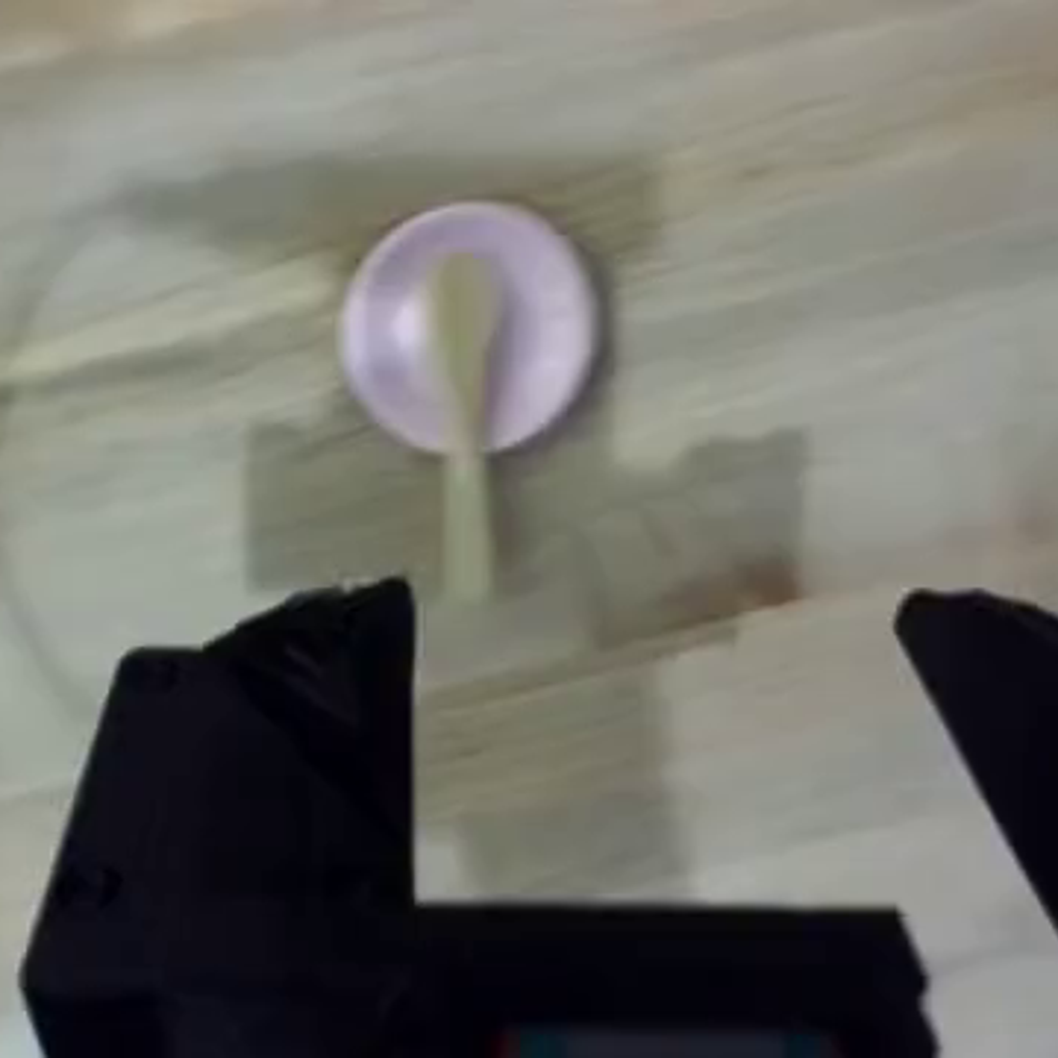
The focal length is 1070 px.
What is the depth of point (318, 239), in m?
0.347
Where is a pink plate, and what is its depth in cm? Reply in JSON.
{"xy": [539, 354], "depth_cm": 34.9}
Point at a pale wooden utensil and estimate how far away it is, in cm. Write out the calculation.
Location: (462, 289)
Opposite edges: (465, 254), (465, 601)
Apparent span = 601 - 254 = 347 px
True span ~ 11.6 cm
Depth = focal length * true span / apparent span = 1070 * 11.6 / 347 = 35.8 cm
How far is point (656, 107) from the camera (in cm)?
34.3
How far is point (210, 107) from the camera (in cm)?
33.9
